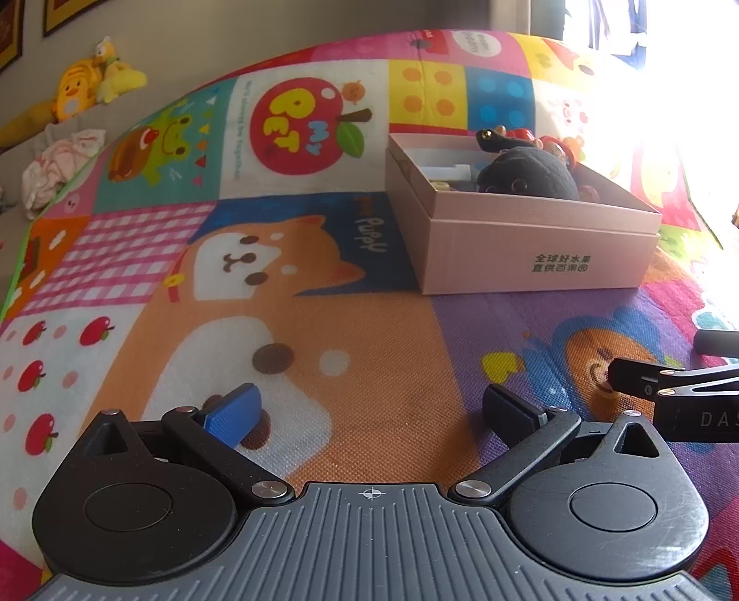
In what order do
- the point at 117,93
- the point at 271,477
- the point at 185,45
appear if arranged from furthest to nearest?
the point at 185,45
the point at 117,93
the point at 271,477

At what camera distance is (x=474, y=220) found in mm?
189

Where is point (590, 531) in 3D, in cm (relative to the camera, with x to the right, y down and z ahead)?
(3.9, 4.0, 4.2)

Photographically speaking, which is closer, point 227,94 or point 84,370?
point 84,370

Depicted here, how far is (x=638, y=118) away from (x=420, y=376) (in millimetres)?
585

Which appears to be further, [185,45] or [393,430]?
[185,45]

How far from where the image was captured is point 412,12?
896mm

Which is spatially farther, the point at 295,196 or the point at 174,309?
the point at 295,196

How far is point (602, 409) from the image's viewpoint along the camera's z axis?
0.141 meters

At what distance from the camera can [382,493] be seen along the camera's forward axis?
6.2 centimetres

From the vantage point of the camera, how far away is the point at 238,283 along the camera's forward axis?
0.233 meters

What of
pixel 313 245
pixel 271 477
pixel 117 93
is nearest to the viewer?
pixel 271 477

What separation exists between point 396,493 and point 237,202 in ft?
1.219

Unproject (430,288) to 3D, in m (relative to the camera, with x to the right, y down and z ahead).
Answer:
(0.038, -0.010, 0.216)

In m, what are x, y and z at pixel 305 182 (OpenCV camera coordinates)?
(-0.075, -0.143, 0.379)

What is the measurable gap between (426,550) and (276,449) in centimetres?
10.5

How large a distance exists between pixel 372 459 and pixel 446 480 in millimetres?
32

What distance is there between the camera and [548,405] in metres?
0.149

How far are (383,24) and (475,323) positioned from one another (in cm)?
123.8

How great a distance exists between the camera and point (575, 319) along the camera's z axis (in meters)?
0.201

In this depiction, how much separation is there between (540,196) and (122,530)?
238 millimetres

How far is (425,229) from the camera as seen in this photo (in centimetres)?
19.9

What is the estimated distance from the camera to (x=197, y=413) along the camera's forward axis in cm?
9.7
